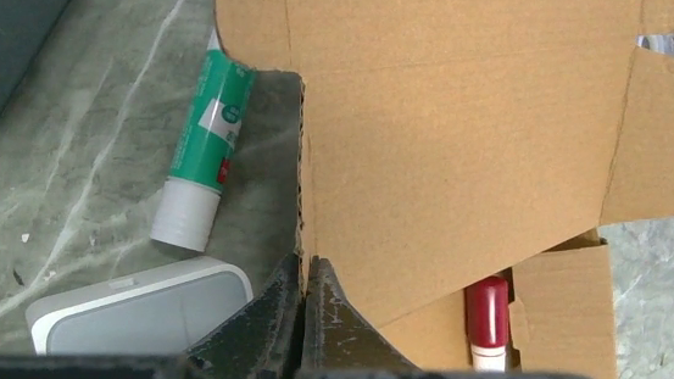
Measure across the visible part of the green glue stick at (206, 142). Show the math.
Actual size ≈ 1.8 cm
Edges: (182, 136), (232, 150)
Size in pixels = √((232 − 182)² + (150 − 136)²) = 52 px
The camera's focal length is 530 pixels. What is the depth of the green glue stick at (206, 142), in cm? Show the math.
Distance from the camera = focal length × actual size ÷ size in pixels = 530 × 1.8 ÷ 52 = 18.3 cm
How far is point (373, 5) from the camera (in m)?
0.149
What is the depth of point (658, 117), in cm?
24.0
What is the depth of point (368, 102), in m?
0.157
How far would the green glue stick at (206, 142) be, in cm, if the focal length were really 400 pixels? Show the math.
Distance from the camera = focal length × actual size ÷ size in pixels = 400 × 1.8 ÷ 52 = 13.8 cm
